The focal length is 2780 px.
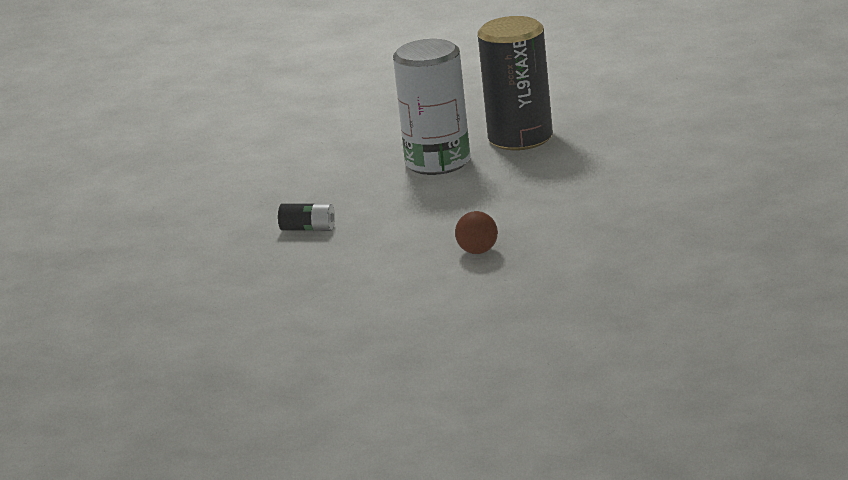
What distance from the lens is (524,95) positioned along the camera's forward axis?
275.7cm

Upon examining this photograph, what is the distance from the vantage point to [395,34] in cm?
312.0

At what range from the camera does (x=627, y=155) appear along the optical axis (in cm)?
274.6

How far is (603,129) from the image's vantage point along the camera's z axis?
9.225 ft

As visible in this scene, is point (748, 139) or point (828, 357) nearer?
point (828, 357)

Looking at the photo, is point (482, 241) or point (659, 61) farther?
point (659, 61)

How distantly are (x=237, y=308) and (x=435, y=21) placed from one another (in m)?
0.721

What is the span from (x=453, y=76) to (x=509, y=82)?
0.067m

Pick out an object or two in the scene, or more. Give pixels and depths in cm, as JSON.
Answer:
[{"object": "battery", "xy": [306, 217], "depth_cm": 264.3}]

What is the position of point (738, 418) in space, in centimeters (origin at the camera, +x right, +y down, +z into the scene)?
(25.4, 14.4, 224.2)

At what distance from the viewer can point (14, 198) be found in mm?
2804

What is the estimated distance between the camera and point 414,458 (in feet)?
7.335

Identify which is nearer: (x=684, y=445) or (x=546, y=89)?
(x=684, y=445)

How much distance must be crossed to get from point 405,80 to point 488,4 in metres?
0.488

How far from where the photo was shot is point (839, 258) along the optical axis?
248.8 centimetres

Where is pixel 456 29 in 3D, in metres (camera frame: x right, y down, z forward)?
(0.036, -0.236, 3.115)

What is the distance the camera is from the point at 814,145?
107.16 inches

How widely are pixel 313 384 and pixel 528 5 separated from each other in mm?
908
